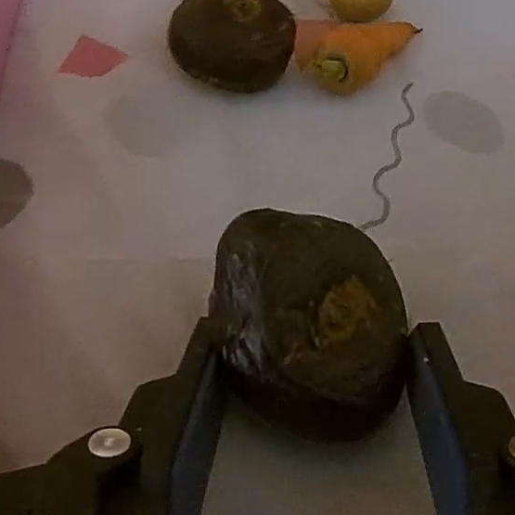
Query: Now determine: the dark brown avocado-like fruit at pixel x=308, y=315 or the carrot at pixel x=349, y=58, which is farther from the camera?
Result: The carrot.
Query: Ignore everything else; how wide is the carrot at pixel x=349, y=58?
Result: Probably around 2.1 cm.
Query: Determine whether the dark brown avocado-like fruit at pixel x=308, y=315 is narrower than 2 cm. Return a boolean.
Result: false
